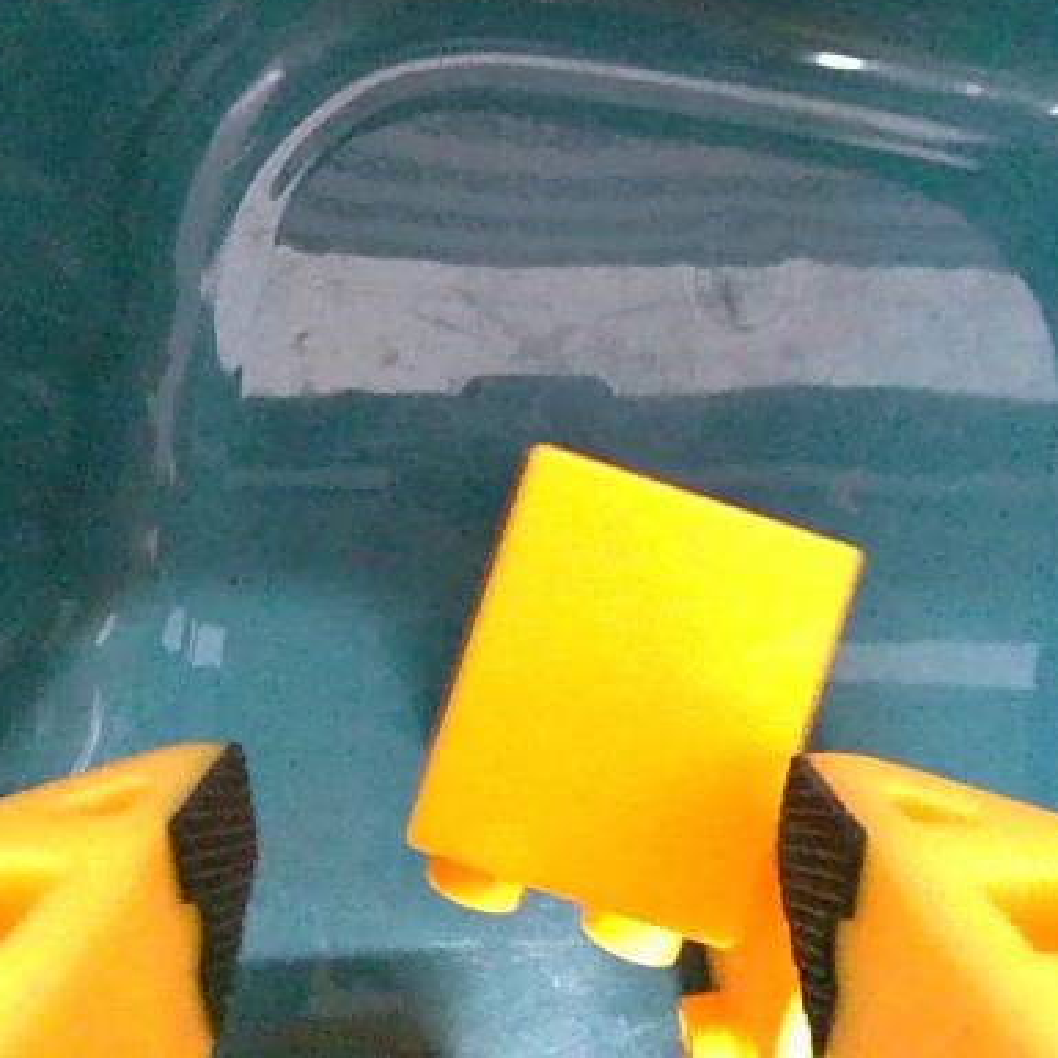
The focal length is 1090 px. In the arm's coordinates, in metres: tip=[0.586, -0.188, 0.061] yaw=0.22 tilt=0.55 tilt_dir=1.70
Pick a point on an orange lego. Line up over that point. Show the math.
Orange lego: at (652, 638)
Where the gripper would land: (517, 795)
Gap right in the picture ≈ 0.011 m
Gap up in the picture ≈ 0.014 m
Picture right, in the arm's axes = (cos(yaw), sin(yaw)) = (cos(0.22), sin(0.22)) = (0.976, 0.218)
Picture up, in the arm's axes = (-sin(yaw), cos(yaw)) = (-0.218, 0.976)
Move = gap right · picture right + gap up · picture up = 0.011 · (0.976, 0.218) + 0.014 · (-0.218, 0.976) = (0.008, 0.016) m
New position = tip + move = (0.586, -0.188) + (0.008, 0.016) = (0.594, -0.172) m
Length of the move = √(0.008² + 0.016²) = 0.018 m
Lined up already (within 0.02 m)? 0.018 < 0.02, so yes
